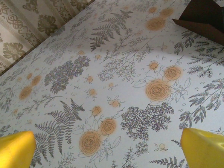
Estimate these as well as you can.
**How far are the fingers' ends from the plane at (205, 15)? A rough figure will do. Write numbers in words.**
thirty centimetres

